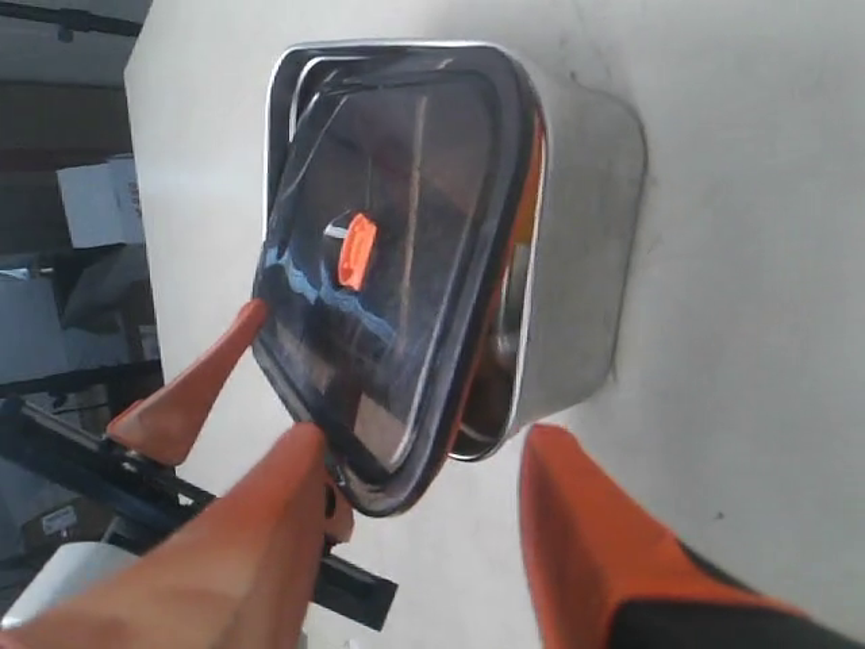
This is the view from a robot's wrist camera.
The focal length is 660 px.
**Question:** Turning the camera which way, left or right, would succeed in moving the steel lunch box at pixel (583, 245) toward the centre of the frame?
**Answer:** right

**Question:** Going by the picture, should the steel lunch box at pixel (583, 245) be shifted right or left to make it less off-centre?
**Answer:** left

